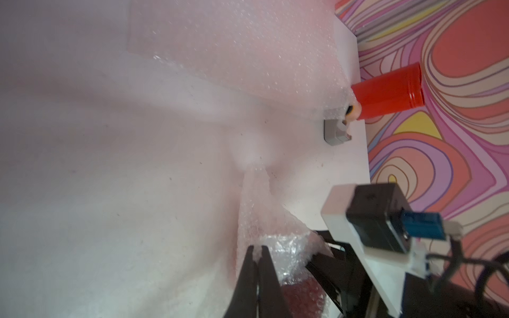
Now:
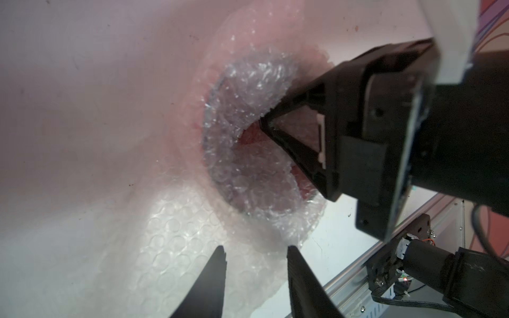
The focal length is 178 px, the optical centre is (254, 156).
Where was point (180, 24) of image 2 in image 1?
[236, 179]
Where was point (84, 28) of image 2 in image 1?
[186, 191]
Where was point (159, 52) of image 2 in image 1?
[223, 198]
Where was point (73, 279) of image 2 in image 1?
out of view
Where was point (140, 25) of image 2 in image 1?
[215, 183]
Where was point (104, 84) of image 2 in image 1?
[190, 226]
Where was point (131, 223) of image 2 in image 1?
out of view
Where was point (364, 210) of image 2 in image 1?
moved
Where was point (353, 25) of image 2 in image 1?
[320, 163]
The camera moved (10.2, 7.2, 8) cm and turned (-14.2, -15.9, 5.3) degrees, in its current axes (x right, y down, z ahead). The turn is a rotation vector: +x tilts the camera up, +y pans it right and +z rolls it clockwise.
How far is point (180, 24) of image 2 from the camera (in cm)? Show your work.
Match in image 1: (236, 179)
Lens distortion: small, but non-square pixels can throw off triangulation
Depth ≈ 14.8 cm
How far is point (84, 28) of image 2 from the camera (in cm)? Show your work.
Match in image 1: (186, 191)
Lens distortion: small, but non-square pixels can throw off triangulation
Depth ≈ 12.3 cm
